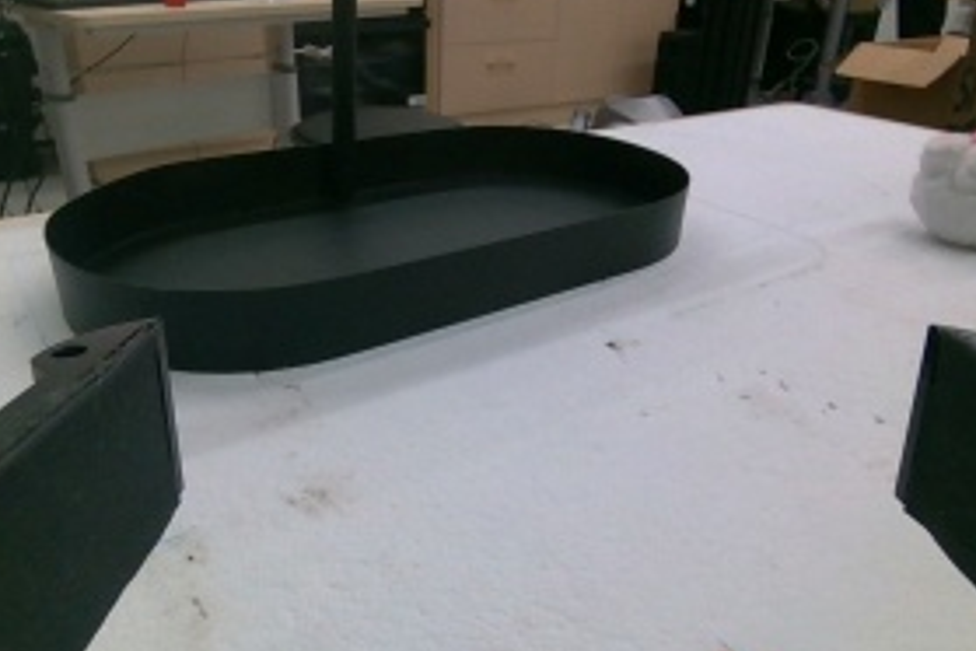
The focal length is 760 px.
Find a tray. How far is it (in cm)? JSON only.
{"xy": [306, 253], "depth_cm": 34.6}
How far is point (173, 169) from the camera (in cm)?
35.1
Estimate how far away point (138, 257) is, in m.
0.33
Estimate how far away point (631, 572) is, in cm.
17.9
